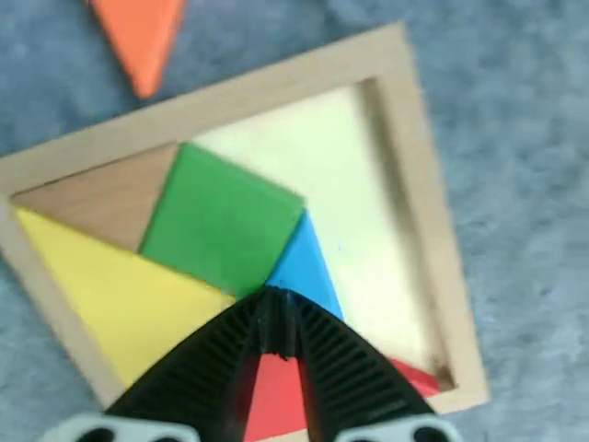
The range from the camera to the square wooden tray at (231, 87) is 9.8 cm.
From the lens, the spot at (482, 254) is about 12.5 cm away.
The camera is separated from the pale wooden tray at (419, 157) by 10.6 cm.
In this image, the depth of the spot at (82, 203) is roughly 10.8 cm.
